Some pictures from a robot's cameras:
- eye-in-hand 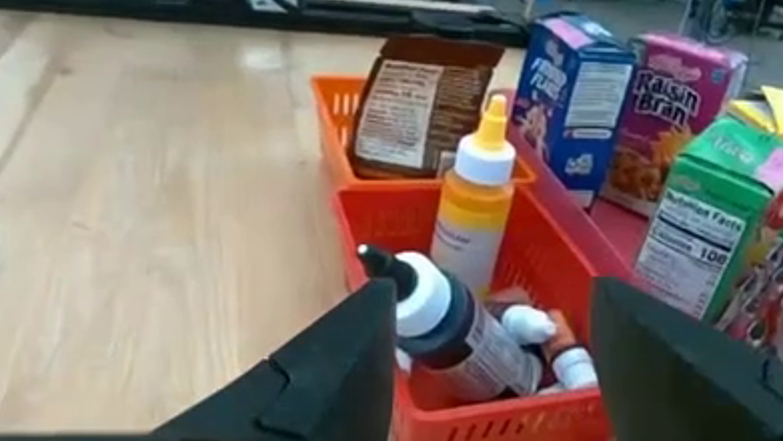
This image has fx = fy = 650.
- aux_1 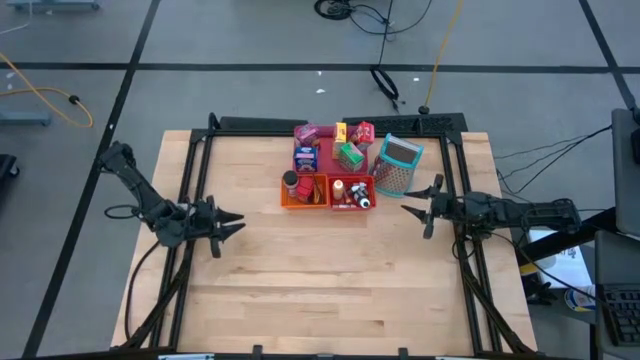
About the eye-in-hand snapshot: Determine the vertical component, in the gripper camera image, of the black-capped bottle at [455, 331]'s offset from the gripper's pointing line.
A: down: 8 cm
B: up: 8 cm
A
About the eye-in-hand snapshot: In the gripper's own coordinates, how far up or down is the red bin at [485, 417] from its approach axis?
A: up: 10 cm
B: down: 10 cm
B
